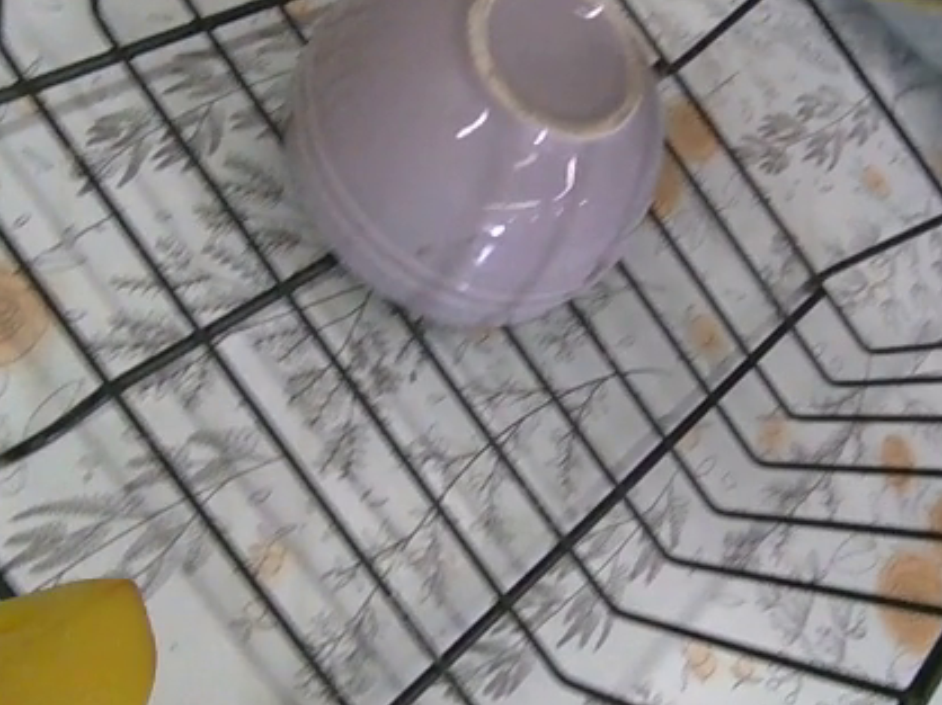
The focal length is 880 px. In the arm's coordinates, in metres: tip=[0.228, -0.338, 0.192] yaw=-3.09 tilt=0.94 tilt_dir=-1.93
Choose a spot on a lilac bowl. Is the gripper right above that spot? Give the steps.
Lilac bowl: at (478, 134)
Spot straight below the gripper: (273, 635)
Error right in the image ≈ 0.020 m
Error up in the image ≈ 0.113 m
Image right, in the arm's axes = (cos(yaw), sin(yaw)) = (cos(-3.09), sin(-3.09)) = (-0.999, -0.052)
Image up, in the arm's axes = (-sin(yaw), cos(yaw)) = (0.052, -0.999)
Move = error right × image right + error up × image up = 0.020 × (-0.999, -0.052) + 0.113 × (0.052, -0.999) = (-0.014, -0.114) m
Goal = tip + move = (0.228, -0.338) + (-0.014, -0.114) = (0.214, -0.452) m
Distance to move = √((-0.014)² + (-0.114)²) = 0.115 m
Lined up (within 0.02 m)? 0.115 ≥ 0.02, so no
